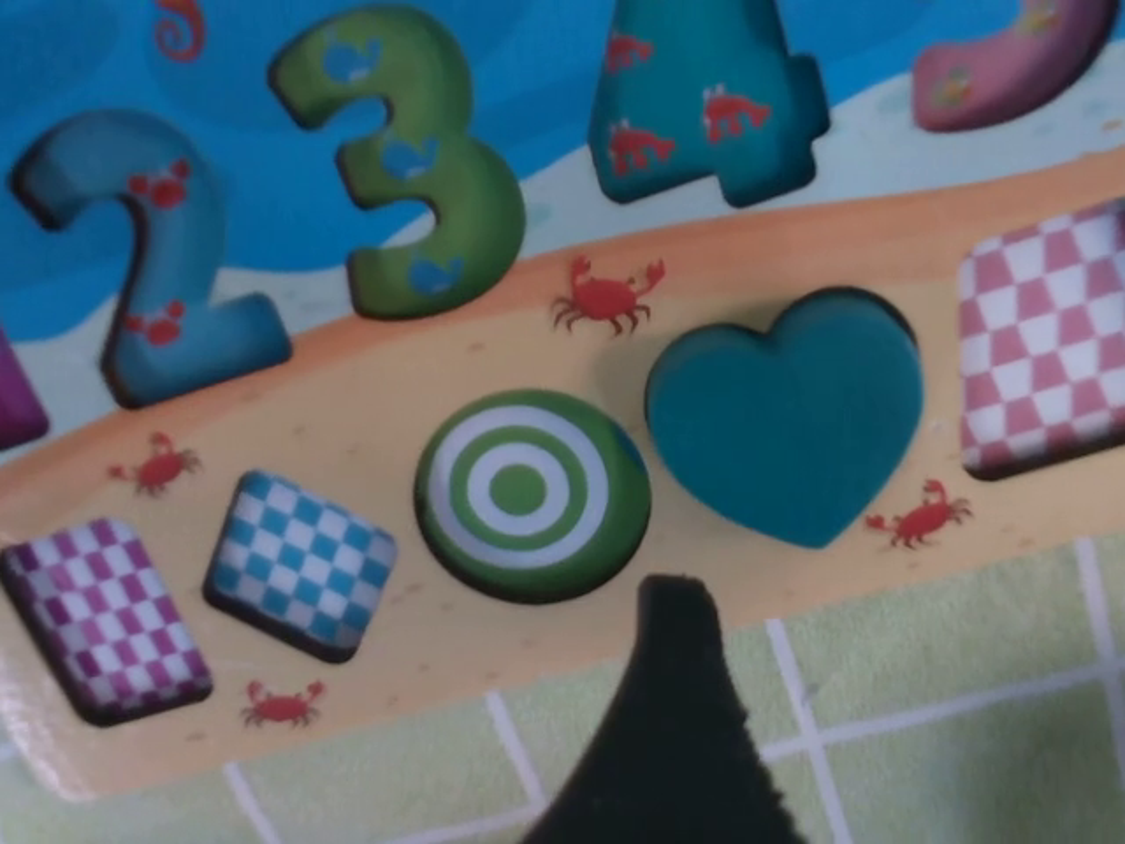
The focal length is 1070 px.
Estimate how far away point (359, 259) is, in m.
0.145
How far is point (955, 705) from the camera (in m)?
0.177
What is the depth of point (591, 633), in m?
0.169
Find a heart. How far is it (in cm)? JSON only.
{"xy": [783, 426], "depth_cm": 14.6}
